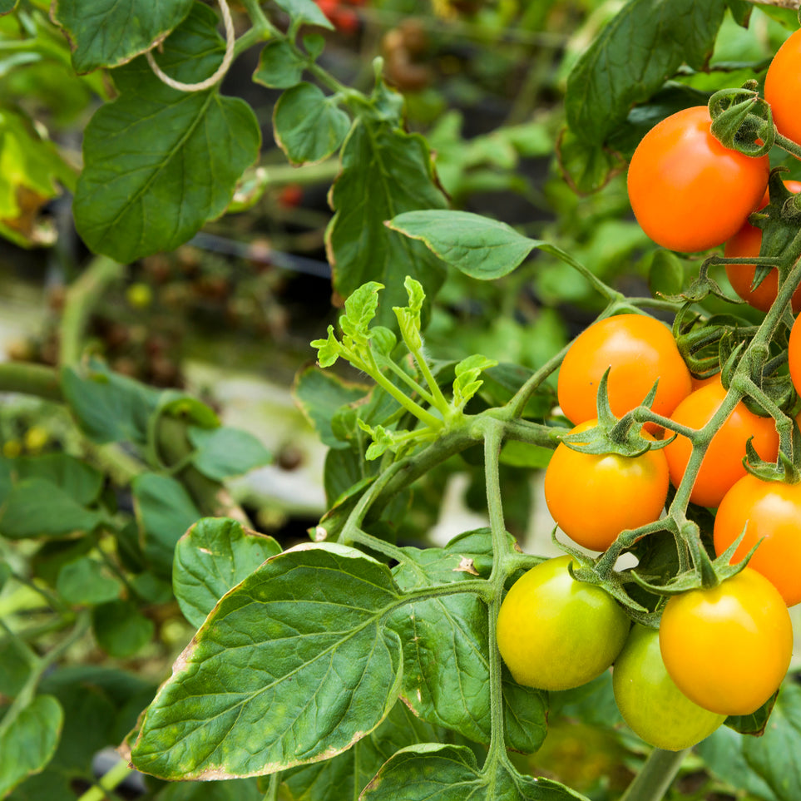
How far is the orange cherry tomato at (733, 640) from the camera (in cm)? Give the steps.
Edge pixels: (748, 566), (747, 714)
True size ≈ 3.2 cm
Size in pixels = sqrt((748 - 747)^2 + (714 - 566)^2) = 148 px
Focal length ≈ 2740 px
Distance from the camera = focal length * true size / size in pixels = 2740 * 3.2 / 148 = 59.2 cm
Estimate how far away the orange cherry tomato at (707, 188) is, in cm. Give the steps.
Edge pixels: (733, 149), (657, 243)
True size ≈ 2.8 cm
Size in pixels = sqrt((733 - 657)^2 + (243 - 149)^2) = 121 px
Distance from the camera = focal length * true size / size in pixels = 2740 * 2.8 / 121 = 63.4 cm
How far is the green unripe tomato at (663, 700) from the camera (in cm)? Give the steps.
Edge pixels: (631, 630), (714, 731)
True size ≈ 3.0 cm
Size in pixels = sqrt((714 - 631)^2 + (731 - 630)^2) = 131 px
Distance from the camera = focal length * true size / size in pixels = 2740 * 3.0 / 131 = 62.7 cm
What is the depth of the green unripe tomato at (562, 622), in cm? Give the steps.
Edge pixels: (516, 681), (606, 591)
True size ≈ 2.9 cm
Size in pixels = sqrt((606 - 516)^2 + (681 - 591)^2) = 127 px
Distance from the camera = focal length * true size / size in pixels = 2740 * 2.9 / 127 = 62.6 cm
